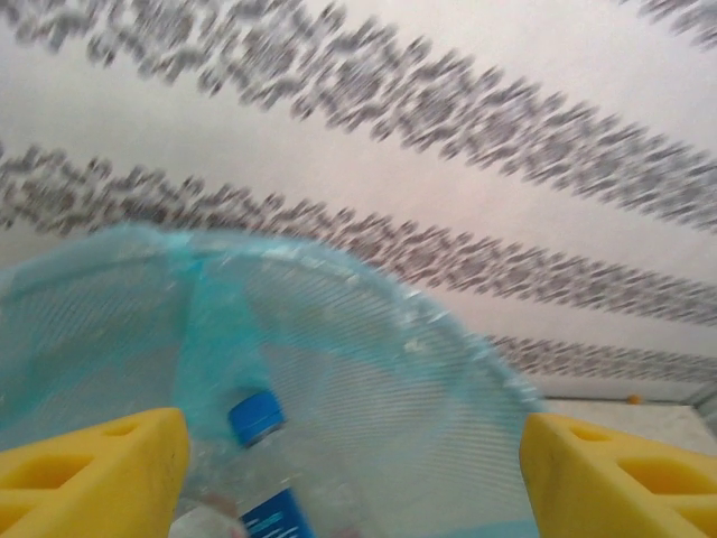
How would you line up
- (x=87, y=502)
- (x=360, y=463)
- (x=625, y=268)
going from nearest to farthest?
(x=87, y=502), (x=360, y=463), (x=625, y=268)

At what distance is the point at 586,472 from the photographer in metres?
0.070

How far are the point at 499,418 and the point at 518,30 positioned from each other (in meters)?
0.244

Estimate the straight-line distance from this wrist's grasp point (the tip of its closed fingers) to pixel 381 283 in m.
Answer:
0.132

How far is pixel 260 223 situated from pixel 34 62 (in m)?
0.170

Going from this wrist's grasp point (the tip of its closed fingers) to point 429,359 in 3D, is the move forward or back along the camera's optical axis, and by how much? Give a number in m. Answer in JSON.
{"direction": "forward", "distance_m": 0.132}

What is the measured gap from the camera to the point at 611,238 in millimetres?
450

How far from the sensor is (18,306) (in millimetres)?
153

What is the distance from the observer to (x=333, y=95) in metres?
0.292

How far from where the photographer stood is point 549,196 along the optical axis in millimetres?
395

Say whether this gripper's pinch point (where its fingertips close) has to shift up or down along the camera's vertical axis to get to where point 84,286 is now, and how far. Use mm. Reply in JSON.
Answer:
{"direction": "up", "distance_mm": 29}

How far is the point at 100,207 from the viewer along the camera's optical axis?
0.313m

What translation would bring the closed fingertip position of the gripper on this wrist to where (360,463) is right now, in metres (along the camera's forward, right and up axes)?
(0.166, 0.005, -0.078)

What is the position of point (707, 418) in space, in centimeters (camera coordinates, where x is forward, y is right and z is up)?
(77.8, 63.6, -26.0)

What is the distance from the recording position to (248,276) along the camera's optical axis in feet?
0.700

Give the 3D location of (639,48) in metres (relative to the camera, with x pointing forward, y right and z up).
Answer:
(0.312, 0.206, 0.160)

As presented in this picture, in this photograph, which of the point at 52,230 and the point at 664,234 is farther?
the point at 664,234

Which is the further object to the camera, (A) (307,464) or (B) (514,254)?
(B) (514,254)

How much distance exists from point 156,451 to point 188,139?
255 millimetres

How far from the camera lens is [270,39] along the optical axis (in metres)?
0.261

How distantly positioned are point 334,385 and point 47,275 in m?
0.153

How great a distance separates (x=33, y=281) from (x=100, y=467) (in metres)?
0.119

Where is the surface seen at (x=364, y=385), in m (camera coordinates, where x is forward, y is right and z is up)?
(0.247, 0.008, -0.063)

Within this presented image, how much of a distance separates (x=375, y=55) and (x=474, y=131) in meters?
0.099

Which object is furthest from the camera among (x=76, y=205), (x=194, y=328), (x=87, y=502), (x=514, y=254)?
(x=514, y=254)

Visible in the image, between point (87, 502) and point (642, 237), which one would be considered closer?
point (87, 502)

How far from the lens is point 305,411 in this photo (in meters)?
0.272
